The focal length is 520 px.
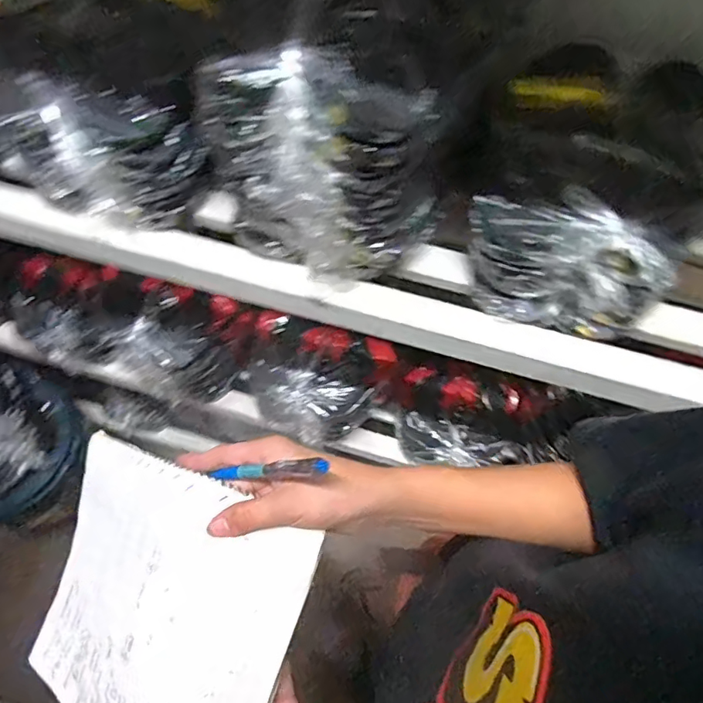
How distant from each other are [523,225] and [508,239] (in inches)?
0.64

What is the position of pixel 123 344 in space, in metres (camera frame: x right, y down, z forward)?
(-0.337, -0.011, 0.765)

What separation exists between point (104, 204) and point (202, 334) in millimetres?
301

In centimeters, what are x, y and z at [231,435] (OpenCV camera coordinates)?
(-29.5, 20.6, 126.7)

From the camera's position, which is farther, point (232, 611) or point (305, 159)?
point (305, 159)

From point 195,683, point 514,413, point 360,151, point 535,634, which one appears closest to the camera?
point 535,634

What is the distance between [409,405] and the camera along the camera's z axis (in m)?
0.849

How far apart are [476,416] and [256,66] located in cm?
64.2

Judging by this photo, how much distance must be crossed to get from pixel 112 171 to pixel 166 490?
28.2cm

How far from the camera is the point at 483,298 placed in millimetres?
493

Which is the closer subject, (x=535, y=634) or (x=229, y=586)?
(x=535, y=634)

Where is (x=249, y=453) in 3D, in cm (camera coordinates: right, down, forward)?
(-7.1, 7.1, 35.8)

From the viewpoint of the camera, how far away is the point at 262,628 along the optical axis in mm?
322

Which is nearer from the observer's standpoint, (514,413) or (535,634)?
(535,634)

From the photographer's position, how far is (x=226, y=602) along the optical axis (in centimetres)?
32.8

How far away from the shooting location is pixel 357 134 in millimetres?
347

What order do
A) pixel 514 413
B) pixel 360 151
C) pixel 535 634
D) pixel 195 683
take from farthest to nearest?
pixel 514 413, pixel 360 151, pixel 195 683, pixel 535 634

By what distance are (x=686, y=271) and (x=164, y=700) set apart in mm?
589

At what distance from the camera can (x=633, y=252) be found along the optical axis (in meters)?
0.404

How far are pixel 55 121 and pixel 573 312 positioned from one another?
0.483m

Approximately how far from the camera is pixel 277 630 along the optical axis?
1.058ft

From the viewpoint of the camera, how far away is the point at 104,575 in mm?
400

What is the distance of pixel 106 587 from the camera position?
0.393 metres
